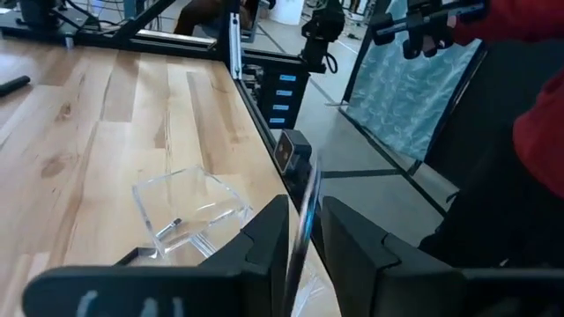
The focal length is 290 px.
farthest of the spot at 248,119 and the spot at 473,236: spot at 473,236
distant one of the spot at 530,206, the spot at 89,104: spot at 530,206
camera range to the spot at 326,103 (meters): 2.89
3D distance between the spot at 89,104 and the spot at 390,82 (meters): 2.27
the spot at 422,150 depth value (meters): 2.12
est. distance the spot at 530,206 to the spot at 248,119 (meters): 0.66
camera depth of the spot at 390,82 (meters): 2.29
